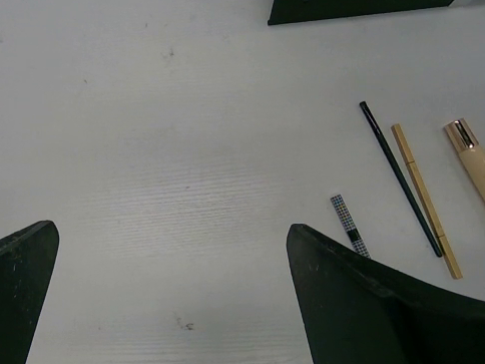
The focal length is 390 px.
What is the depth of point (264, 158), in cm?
38.6
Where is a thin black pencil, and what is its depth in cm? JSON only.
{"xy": [401, 180], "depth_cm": 37.0}
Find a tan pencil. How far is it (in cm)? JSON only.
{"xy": [426, 202], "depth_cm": 36.4}
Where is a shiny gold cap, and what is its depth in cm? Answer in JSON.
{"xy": [462, 134], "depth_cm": 36.2}
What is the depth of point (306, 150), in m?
0.38
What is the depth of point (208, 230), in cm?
37.7
